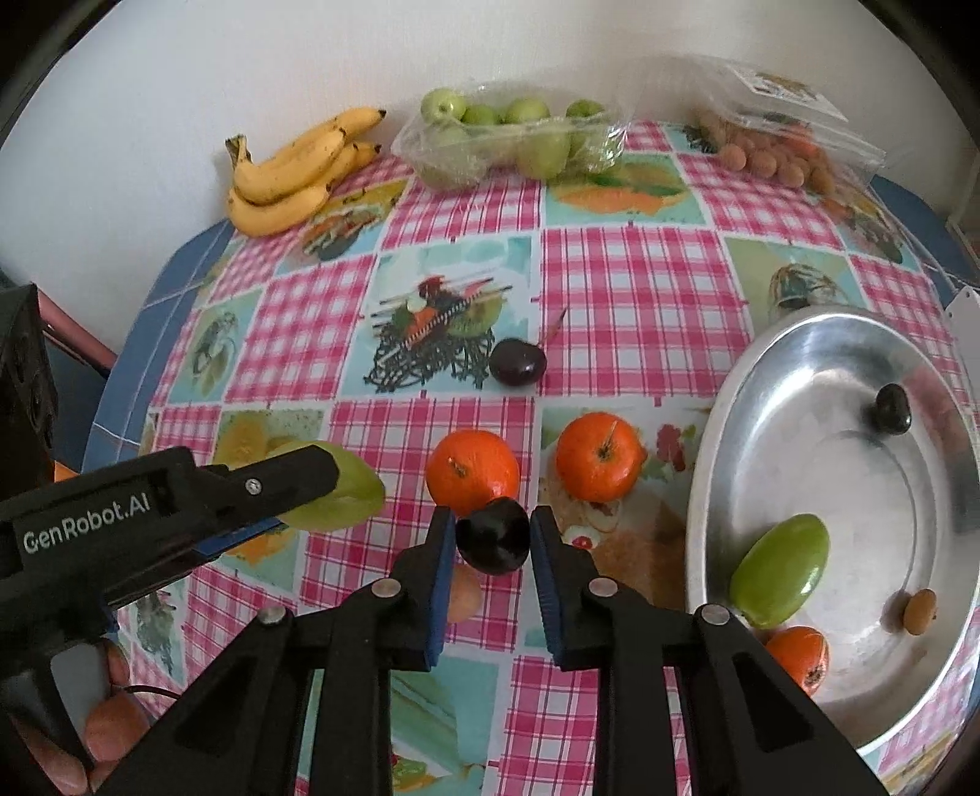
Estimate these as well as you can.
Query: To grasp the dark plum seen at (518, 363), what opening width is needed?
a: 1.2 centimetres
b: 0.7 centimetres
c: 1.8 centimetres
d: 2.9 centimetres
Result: d
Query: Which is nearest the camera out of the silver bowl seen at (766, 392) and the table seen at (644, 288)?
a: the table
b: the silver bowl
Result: b
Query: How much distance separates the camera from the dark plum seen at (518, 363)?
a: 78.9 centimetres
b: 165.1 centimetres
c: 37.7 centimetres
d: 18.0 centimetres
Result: d
